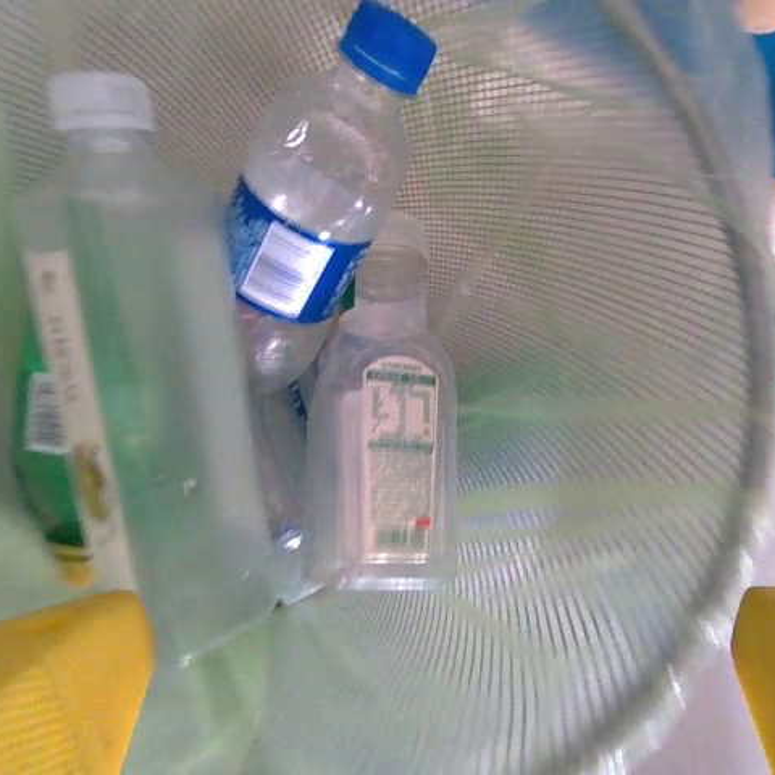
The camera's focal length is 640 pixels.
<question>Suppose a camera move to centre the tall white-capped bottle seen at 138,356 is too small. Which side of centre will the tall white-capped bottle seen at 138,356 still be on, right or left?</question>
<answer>left</answer>
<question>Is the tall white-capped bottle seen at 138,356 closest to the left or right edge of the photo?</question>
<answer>left</answer>
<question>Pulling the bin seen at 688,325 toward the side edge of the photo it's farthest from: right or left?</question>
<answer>left</answer>
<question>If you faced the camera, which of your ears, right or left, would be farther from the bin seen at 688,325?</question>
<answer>right</answer>
